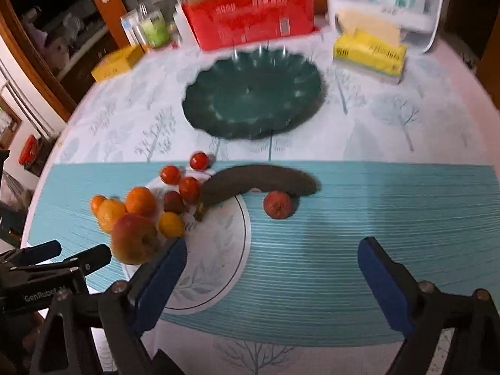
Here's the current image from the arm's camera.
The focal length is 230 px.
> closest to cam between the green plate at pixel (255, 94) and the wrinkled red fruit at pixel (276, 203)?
the wrinkled red fruit
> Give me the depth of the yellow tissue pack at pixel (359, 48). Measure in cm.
34.4 cm
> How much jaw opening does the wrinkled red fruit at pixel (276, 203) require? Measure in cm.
3.2 cm
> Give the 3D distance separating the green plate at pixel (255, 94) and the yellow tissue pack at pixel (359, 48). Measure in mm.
208 mm
